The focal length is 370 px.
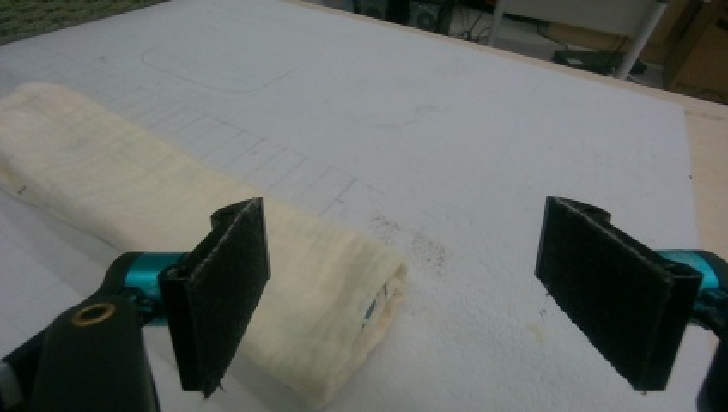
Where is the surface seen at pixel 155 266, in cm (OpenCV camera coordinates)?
(-4.2, 1.2, 7.5)

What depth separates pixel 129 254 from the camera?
80 millimetres

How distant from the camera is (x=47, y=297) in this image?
0.171 meters

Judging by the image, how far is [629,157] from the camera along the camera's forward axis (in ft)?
0.912

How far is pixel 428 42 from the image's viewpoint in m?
0.421

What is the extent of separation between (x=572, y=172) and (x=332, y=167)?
0.168 m

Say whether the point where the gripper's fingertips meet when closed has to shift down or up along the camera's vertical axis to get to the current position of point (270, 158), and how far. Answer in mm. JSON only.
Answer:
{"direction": "up", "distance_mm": 38}

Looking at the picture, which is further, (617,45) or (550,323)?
(617,45)

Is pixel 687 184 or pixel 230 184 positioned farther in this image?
pixel 687 184

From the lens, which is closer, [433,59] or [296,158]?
[296,158]

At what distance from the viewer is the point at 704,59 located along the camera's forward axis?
66.43 inches

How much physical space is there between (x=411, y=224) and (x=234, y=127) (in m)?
0.155

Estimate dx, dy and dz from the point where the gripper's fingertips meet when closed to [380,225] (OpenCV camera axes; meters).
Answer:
(0.001, 0.005, 0.102)

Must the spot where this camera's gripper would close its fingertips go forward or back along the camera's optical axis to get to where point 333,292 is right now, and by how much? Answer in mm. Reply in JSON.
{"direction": "forward", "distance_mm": 49}

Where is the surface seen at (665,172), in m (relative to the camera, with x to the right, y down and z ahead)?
(0.217, -0.024, 0.267)

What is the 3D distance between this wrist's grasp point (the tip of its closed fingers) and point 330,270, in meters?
0.067

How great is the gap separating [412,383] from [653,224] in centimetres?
18.5

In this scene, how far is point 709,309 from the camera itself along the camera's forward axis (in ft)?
0.218

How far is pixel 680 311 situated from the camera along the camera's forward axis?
0.063m

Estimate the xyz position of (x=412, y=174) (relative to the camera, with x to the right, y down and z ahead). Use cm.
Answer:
(3.3, -2.1, 24.9)

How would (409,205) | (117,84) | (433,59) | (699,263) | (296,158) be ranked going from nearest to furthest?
(699,263) < (409,205) < (296,158) < (117,84) < (433,59)

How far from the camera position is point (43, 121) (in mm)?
248

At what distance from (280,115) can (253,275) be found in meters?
0.221

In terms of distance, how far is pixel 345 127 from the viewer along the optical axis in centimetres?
28.6

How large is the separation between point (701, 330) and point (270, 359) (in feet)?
0.654

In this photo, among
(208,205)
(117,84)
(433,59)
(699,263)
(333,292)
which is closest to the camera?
(699,263)

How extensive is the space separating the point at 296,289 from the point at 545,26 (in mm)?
2721
